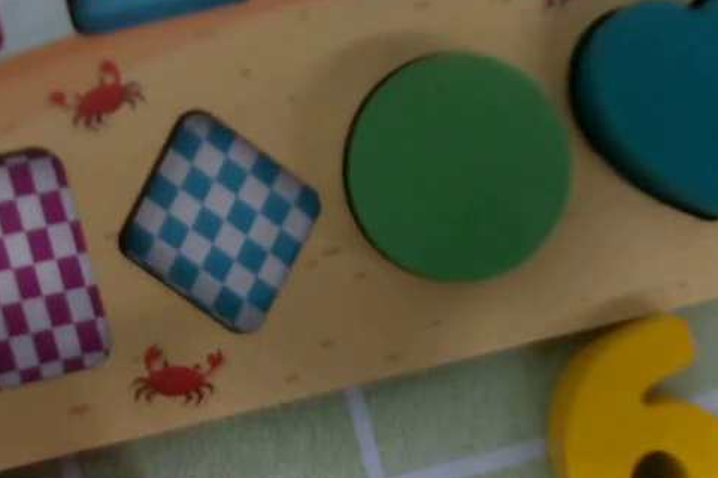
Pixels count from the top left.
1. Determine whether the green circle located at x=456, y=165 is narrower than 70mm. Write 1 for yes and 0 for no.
1
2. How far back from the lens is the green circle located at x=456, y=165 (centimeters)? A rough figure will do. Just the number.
14
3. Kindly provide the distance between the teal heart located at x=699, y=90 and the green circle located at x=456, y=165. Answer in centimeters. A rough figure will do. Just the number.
4
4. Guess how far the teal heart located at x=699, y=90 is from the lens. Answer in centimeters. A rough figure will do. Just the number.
14
